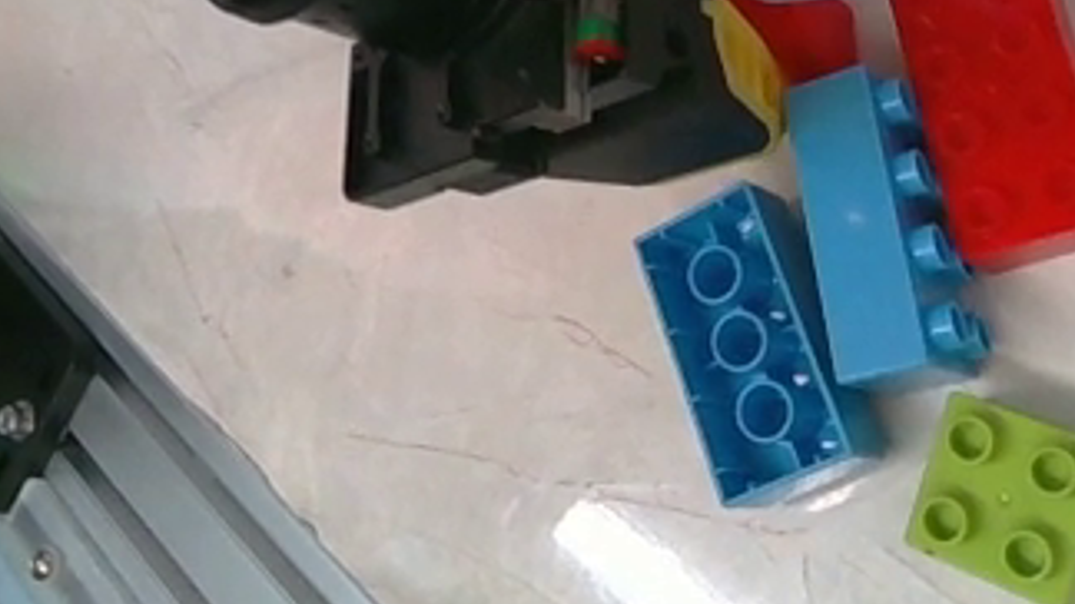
**Hit the lime-green plastic brick at (1020, 496) from its left side, as seen in the image: would it move toward the picture's middle?
A. yes B. no**
B

**Would denying that the larger blue brick at (731, 280) is to the right of the lime-green plastic brick at (1020, 496) be a mistake?
A. no B. yes**
A

**After mirroring the image top-to-bottom, which would appear higher, the lime-green plastic brick at (1020, 496) or the larger blue brick at (731, 280)?
A. the lime-green plastic brick B. the larger blue brick**
A

